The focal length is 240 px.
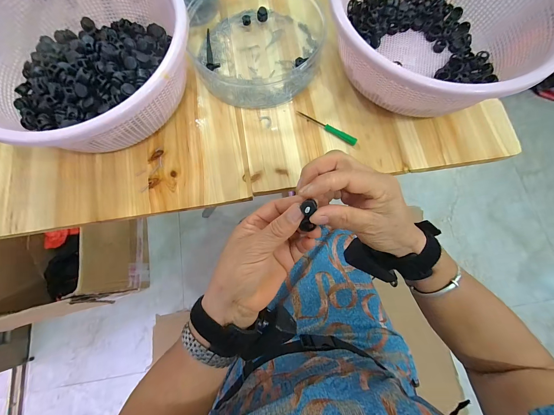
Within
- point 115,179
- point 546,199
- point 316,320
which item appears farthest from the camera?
point 546,199

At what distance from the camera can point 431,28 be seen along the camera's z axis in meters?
0.38

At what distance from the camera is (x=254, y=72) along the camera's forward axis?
0.37m

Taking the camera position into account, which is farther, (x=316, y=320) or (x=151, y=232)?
(x=151, y=232)

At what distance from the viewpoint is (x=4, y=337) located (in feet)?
3.00

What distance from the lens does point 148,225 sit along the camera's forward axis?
3.636 ft

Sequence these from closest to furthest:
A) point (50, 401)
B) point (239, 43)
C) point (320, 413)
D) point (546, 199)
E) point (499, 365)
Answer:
point (320, 413), point (499, 365), point (239, 43), point (50, 401), point (546, 199)

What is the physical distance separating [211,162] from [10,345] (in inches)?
49.87

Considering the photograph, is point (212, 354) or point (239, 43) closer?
point (212, 354)

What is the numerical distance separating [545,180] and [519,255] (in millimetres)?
391

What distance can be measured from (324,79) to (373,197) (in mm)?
246

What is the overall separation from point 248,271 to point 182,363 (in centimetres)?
11.7

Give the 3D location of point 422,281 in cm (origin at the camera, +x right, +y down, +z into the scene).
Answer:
(15.8, 8.1, 26.3)

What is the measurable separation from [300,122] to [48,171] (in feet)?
1.20

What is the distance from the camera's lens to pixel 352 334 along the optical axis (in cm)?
41.3

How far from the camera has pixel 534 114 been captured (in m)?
1.29

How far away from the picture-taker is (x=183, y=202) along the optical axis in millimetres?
328

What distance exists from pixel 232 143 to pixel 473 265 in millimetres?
1231

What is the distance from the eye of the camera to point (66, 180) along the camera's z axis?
0.34 m

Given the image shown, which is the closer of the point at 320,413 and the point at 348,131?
the point at 320,413

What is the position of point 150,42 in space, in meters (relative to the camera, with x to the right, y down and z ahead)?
(-0.185, -0.241, 0.353)

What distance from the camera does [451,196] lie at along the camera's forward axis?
1143mm

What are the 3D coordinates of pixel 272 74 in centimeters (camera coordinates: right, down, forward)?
(-0.6, -20.6, 37.3)
